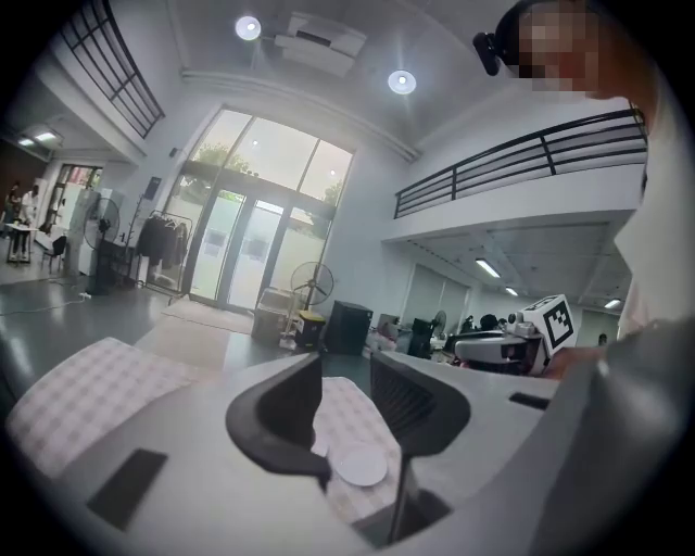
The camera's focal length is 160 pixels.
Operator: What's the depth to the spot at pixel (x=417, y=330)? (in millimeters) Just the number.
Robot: 3822
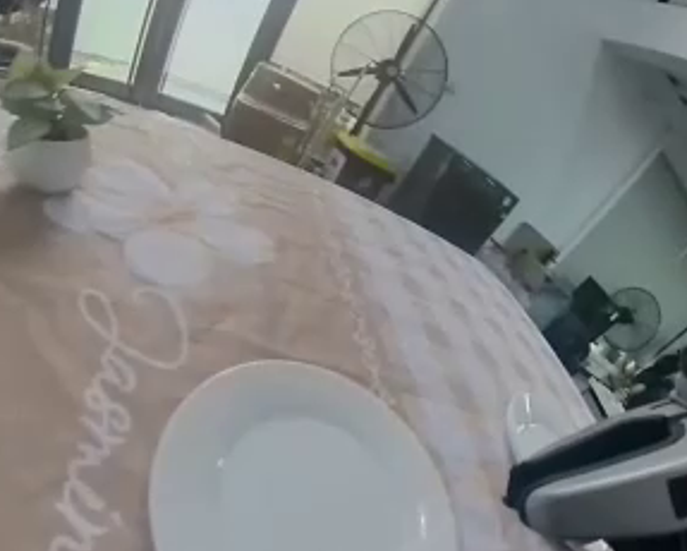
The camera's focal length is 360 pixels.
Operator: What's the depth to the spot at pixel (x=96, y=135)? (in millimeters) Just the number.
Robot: 325
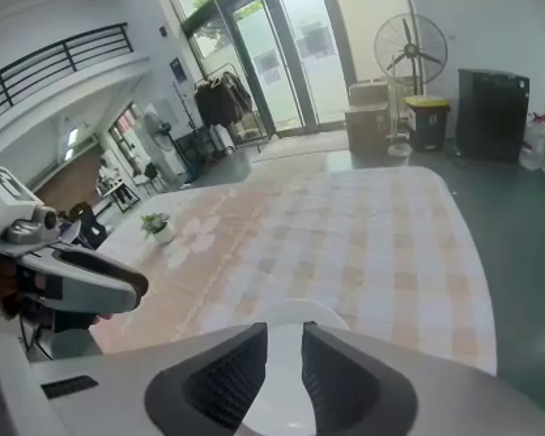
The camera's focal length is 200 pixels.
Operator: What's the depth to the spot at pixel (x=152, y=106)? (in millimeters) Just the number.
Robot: 3353
